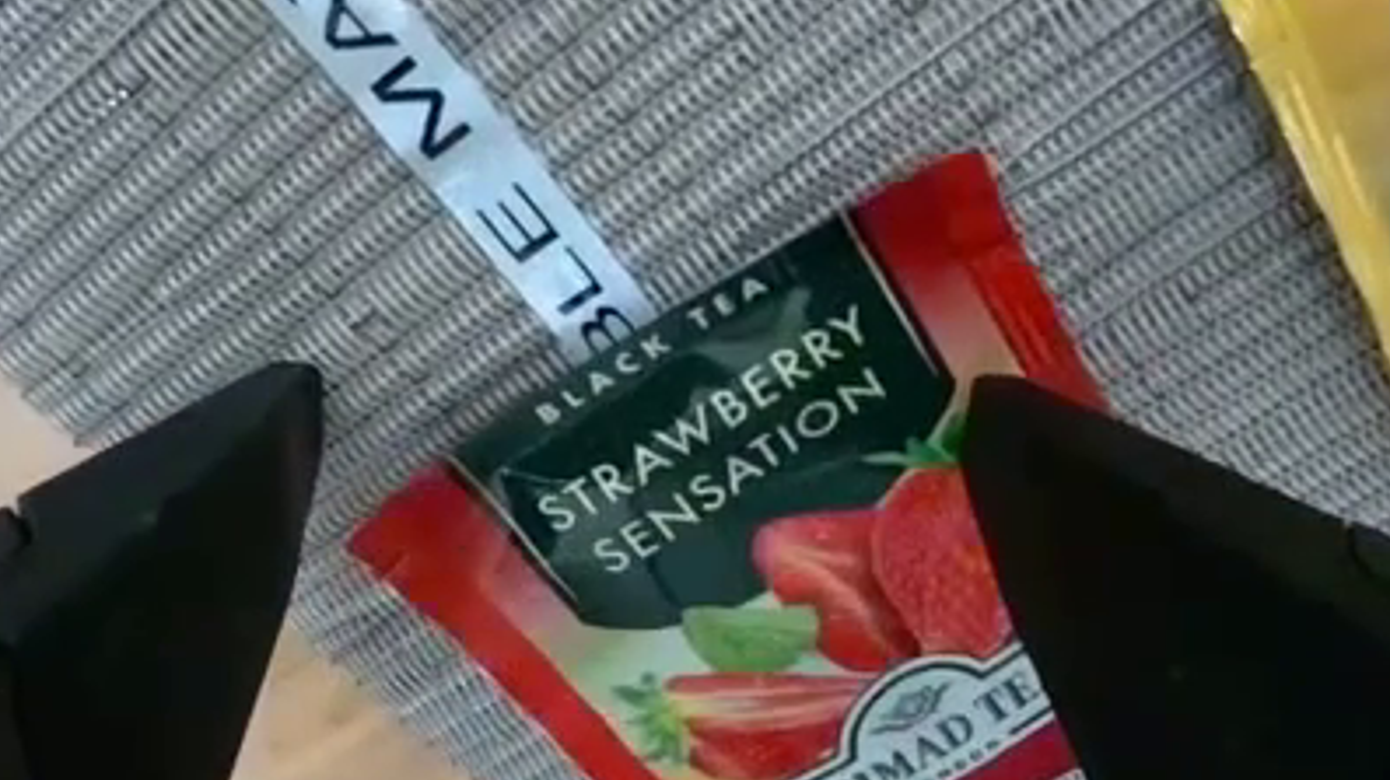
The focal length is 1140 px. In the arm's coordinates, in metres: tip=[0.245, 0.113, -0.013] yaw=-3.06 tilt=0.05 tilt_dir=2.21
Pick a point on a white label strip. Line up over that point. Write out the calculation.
White label strip: pixel (306, 12)
Where the gripper would land: (662, 431)
Error right in the picture ≈ -0.028 m
Error up in the picture ≈ 0.043 m
Picture right, in the arm's axes = (cos(yaw), sin(yaw)) = (cos(-3.06), sin(-3.06)) = (-0.997, -0.082)
Picture up, in the arm's axes = (-sin(yaw), cos(yaw)) = (0.082, -0.997)
Move = error right × picture right + error up × picture up = -0.028 × (-0.997, -0.082) + 0.043 × (0.082, -0.997) = (0.031, -0.041) m
Goal = tip + move = (0.245, 0.113) + (0.031, -0.041) = (0.276, 0.072) m
Distance to move = √(0.031² + (-0.041)²) = 0.051 m
Lined up to begin with (within 0.02 m)? 0.051 ≥ 0.02, so no
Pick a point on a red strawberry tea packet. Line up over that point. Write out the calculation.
Red strawberry tea packet: pixel (779, 557)
Where the gripper would land: (662, 431)
Error right in the picture ≈ 0.009 m
Error up in the picture ≈ -0.007 m
Picture right, in the arm's axes = (cos(yaw), sin(yaw)) = (cos(-3.06), sin(-3.06)) = (-0.997, -0.082)
Picture up, in the arm's axes = (-sin(yaw), cos(yaw)) = (0.082, -0.997)
Move = error right × picture right + error up × picture up = 0.009 × (-0.997, -0.082) + (-0.007) × (0.082, -0.997) = (-0.010, 0.006) m
Goal = tip + move = (0.245, 0.113) + (-0.010, 0.006) = (0.235, 0.119) m
Distance to move = √((-0.010)² + 0.006²) = 0.012 m
Lined up to begin with (within 0.02 m)? 0.012 < 0.02, so yes
